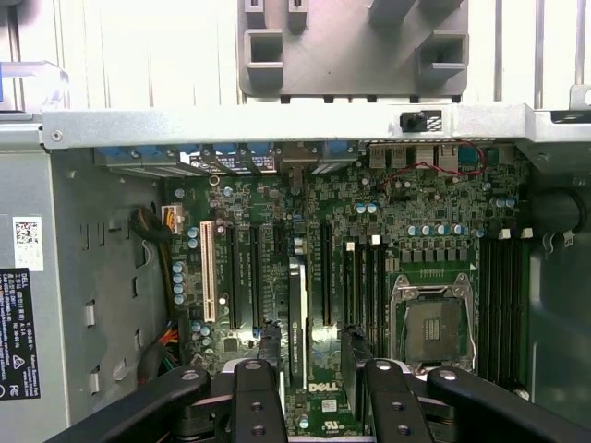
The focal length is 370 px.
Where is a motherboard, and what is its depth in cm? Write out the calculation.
Position in the image: (392, 244)
Edge pixels: (177, 311), (520, 267)
Span in pixels = √((520 − 177)² + (311 − 267)²) = 346 px
Physical span ≈ 30.9 cm
Distance from the camera = focal length × physical span ÷ span in pixels = 370 × 30.9 ÷ 346 = 33.0 cm
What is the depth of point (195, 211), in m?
0.314
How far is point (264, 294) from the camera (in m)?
0.320
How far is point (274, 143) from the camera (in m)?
0.205
